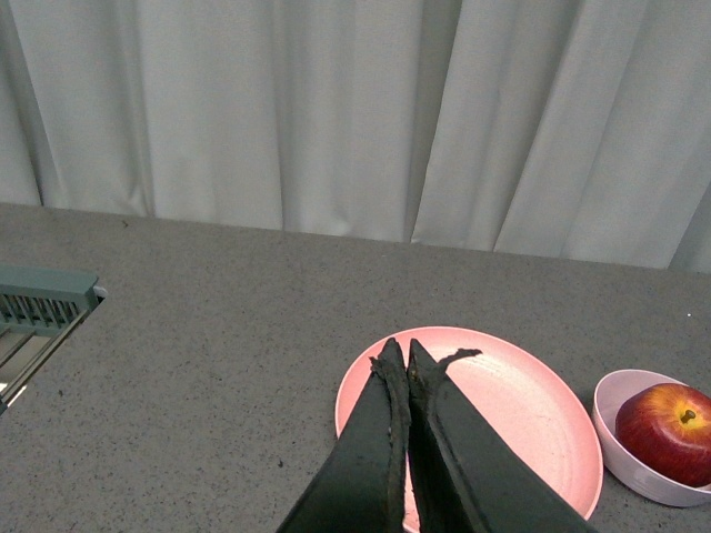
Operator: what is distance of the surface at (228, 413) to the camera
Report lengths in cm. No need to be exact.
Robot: around 41 cm
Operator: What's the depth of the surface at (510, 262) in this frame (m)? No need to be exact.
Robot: around 0.66 m
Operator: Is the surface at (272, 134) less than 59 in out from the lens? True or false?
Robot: true
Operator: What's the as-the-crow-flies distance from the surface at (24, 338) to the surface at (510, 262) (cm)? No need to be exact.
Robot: around 68 cm
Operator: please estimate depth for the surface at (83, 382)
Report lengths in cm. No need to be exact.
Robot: around 44 cm
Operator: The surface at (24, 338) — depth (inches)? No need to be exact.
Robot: around 23 in
